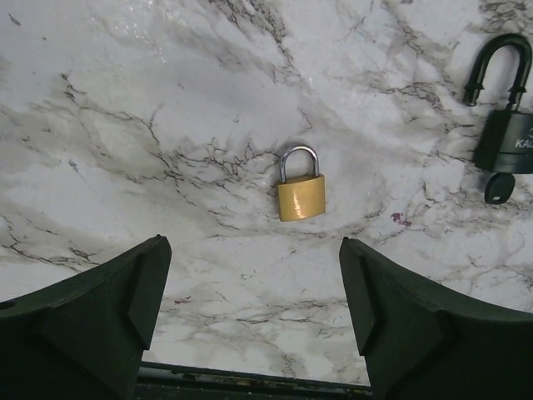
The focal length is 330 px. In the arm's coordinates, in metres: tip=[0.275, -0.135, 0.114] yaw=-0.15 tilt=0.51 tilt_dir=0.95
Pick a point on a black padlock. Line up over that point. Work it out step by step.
Black padlock: pixel (504, 152)
Going straight down, the gripper lands at: (226, 175)
Gap right in the picture ~ 0.215 m
Gap up in the picture ~ 0.010 m
Picture right, in the arm's axes = (cos(yaw), sin(yaw)) = (cos(-0.15), sin(-0.15)) = (0.989, -0.149)
Picture up, in the arm's axes = (-sin(yaw), cos(yaw)) = (0.149, 0.989)
Move = gap right * picture right + gap up * picture up = 0.215 * (0.989, -0.149) + 0.010 * (0.149, 0.989) = (0.214, -0.022) m
New position = tip + move = (0.275, -0.135) + (0.214, -0.022) = (0.489, -0.157) m
Length of the move = sqrt(0.214**2 + (-0.022)**2) = 0.215 m
Already lined up (within 0.02 m)? 0.215 >= 0.02, so no
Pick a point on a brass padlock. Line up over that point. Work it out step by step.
Brass padlock: pixel (302, 193)
Going straight down, the gripper lands at: (226, 175)
Gap right in the picture ~ 0.055 m
Gap up in the picture ~ -0.015 m
Picture right, in the arm's axes = (cos(yaw), sin(yaw)) = (cos(-0.15), sin(-0.15)) = (0.989, -0.149)
Picture up, in the arm's axes = (-sin(yaw), cos(yaw)) = (0.149, 0.989)
Move = gap right * picture right + gap up * picture up = 0.055 * (0.989, -0.149) + (-0.015) * (0.149, 0.989) = (0.052, -0.023) m
New position = tip + move = (0.275, -0.135) + (0.052, -0.023) = (0.327, -0.158) m
Length of the move = sqrt(0.052**2 + (-0.023)**2) = 0.057 m
Already lined up (within 0.02 m)? 0.057 >= 0.02, so no
